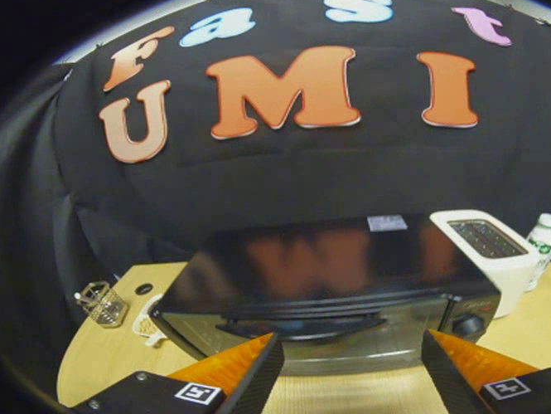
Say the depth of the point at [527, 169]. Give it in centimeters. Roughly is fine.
The depth is 52 cm.

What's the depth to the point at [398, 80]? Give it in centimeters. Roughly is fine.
It's 54 cm away.

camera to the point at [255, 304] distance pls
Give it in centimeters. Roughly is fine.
The depth is 24 cm.

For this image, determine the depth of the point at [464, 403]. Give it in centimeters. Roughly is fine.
It's 5 cm away.

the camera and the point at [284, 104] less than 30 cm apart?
no

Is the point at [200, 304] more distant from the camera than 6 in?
yes

